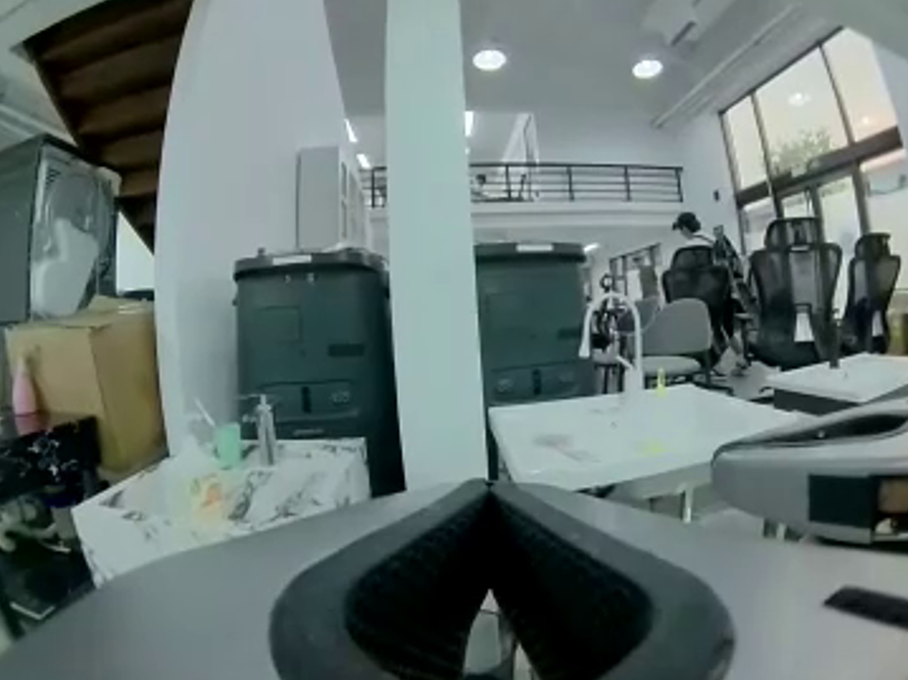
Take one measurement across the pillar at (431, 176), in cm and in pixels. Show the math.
Physical size ≈ 20.4 cm
Opposite edges: (388, 179), (468, 174)
Size in pixels = √((468 - 388)² + (179 - 174)²) = 80 px
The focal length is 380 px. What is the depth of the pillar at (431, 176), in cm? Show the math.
Distance = focal length · physical size / size in pixels = 380 · 20.4 / 80 = 96.9 cm
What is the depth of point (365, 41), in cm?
390.6
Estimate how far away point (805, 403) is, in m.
1.03
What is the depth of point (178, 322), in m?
1.04
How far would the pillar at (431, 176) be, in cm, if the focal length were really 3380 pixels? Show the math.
Distance = focal length · physical size / size in pixels = 3380 · 20.4 / 80 = 861.9 cm
